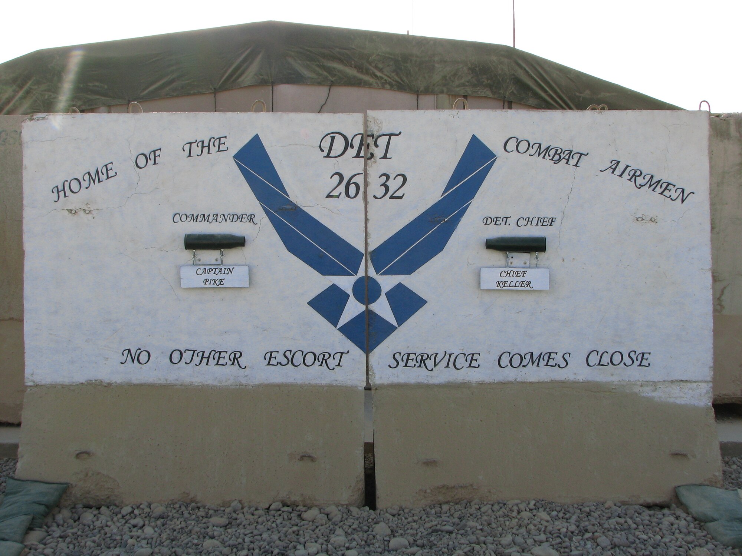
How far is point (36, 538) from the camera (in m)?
2.537
